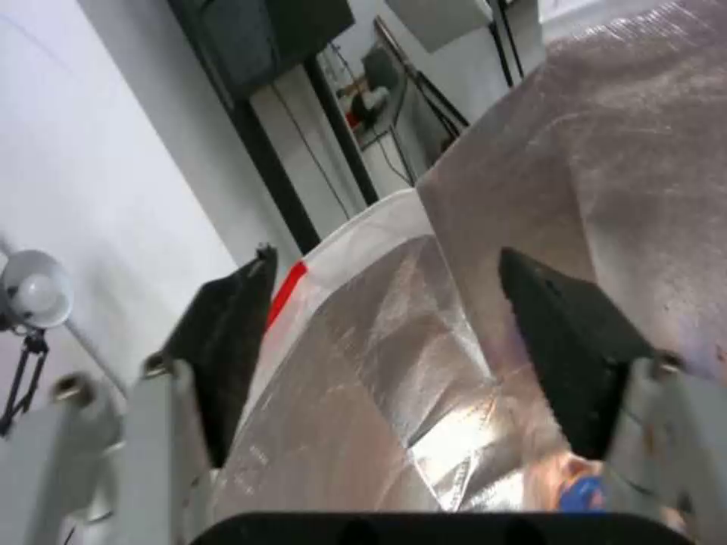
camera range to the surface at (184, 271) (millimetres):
816
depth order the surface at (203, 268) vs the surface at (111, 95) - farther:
surface at (203, 268)
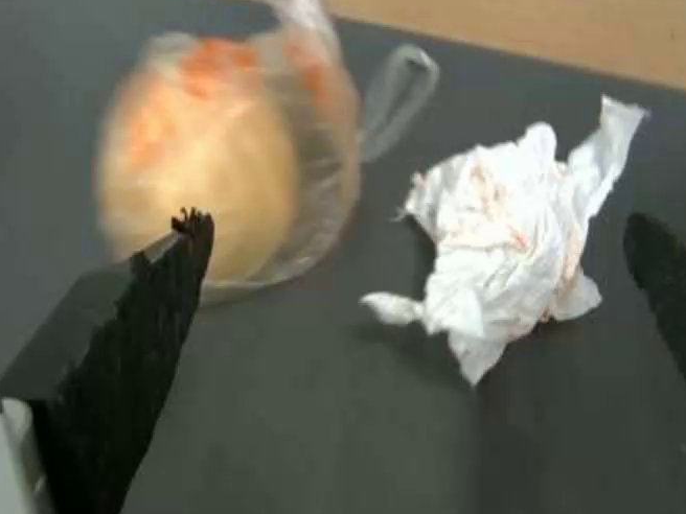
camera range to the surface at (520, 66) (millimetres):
247
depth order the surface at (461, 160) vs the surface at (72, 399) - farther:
surface at (461, 160)
